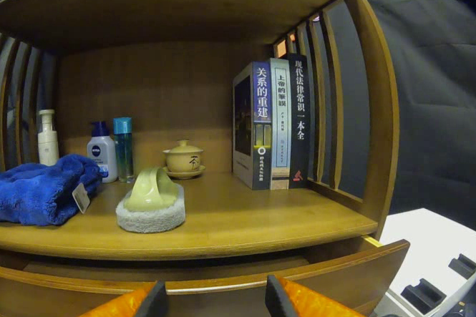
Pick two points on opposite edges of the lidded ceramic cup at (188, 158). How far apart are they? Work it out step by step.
Physical size ≈ 7.6 cm
Edges: (164, 162), (202, 157)
Size in pixels = √((202 - 164)² + (162 - 157)²) = 38 px
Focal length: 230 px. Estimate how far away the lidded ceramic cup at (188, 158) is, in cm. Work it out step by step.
Depth = focal length · physical size / size in pixels = 230 · 7.6 / 38 = 46.0 cm
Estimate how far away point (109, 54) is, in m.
0.43
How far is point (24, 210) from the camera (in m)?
0.20
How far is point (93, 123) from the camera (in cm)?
41.7
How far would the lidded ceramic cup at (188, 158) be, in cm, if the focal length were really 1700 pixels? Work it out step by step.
Depth = focal length · physical size / size in pixels = 1700 · 7.6 / 38 = 340.0 cm
